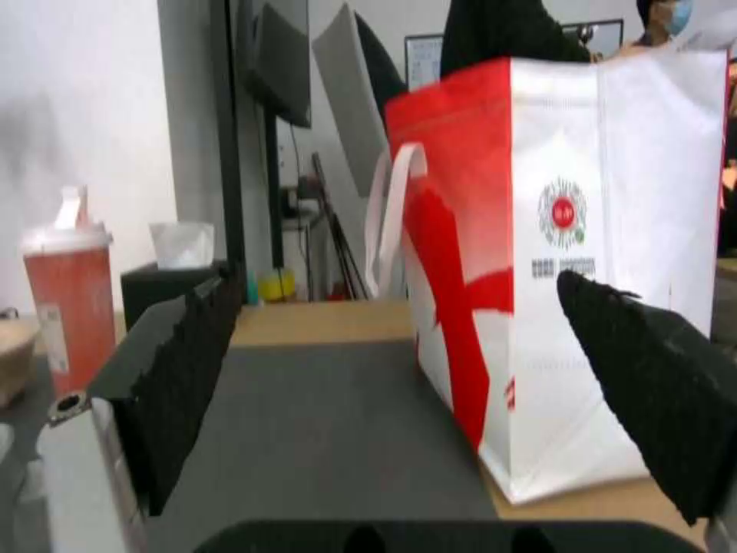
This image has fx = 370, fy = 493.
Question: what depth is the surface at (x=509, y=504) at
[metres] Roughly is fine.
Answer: 0.34 metres

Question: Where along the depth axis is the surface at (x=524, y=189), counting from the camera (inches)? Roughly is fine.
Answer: 12 inches

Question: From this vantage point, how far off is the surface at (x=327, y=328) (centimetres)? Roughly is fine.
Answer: 75 centimetres

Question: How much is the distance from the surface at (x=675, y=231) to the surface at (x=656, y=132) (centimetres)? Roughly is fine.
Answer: 7 centimetres

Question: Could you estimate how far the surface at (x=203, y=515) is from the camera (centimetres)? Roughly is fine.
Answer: 34 centimetres

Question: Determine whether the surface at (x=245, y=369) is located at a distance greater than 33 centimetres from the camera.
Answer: yes

